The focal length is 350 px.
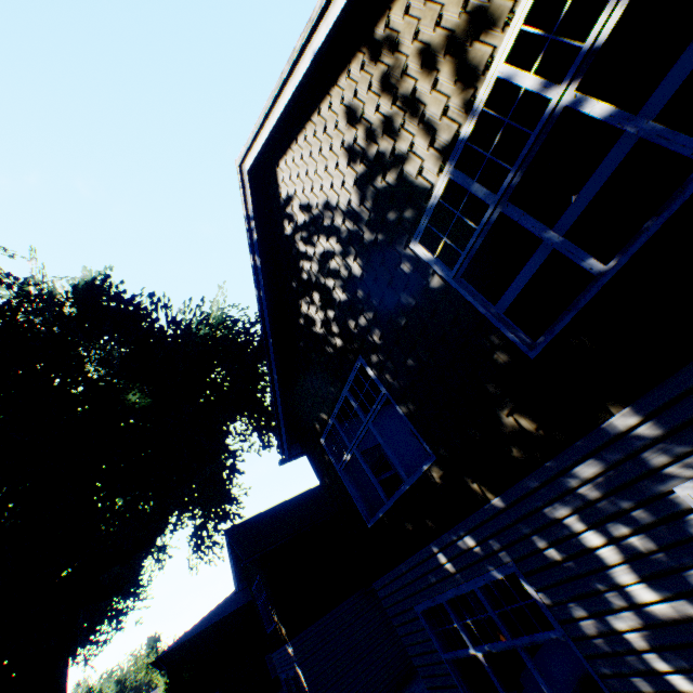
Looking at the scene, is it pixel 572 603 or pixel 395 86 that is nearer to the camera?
pixel 572 603

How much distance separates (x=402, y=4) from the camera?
3.93 meters

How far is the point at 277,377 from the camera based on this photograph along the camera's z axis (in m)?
8.22

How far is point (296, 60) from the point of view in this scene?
197 inches

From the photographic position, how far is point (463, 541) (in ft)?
15.7

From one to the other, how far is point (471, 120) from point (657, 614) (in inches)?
192

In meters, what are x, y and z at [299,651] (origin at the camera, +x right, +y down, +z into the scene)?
(-1.85, 11.97, 13.61)

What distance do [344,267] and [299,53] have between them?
9.96 ft

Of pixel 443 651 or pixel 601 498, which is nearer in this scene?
pixel 601 498

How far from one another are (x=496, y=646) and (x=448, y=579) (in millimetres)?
903

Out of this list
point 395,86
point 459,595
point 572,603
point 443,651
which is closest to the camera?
point 572,603

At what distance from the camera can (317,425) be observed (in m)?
7.84

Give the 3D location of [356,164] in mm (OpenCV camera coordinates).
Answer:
(151, -2672, 5074)

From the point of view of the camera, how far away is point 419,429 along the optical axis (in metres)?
5.08

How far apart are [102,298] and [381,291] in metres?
23.9

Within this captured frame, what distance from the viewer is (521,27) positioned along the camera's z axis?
3.02 meters

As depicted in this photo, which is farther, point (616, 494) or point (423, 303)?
point (423, 303)

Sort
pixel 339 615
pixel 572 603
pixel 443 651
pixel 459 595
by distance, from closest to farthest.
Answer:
1. pixel 572 603
2. pixel 459 595
3. pixel 443 651
4. pixel 339 615

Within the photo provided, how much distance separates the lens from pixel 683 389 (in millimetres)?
2598

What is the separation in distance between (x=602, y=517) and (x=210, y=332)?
24.8 metres

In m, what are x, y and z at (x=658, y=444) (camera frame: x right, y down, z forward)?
(2.51, 0.79, 2.79)

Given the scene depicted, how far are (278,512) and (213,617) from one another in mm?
21438

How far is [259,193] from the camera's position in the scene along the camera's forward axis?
7.71m
